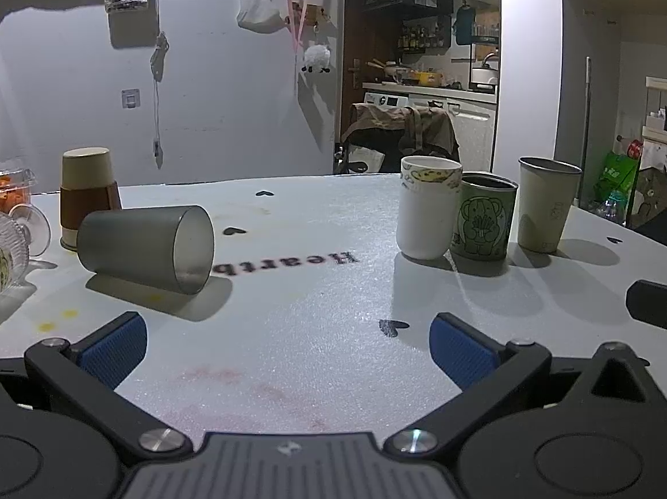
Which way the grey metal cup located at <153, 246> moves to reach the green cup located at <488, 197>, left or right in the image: right.
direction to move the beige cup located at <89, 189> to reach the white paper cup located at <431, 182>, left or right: right
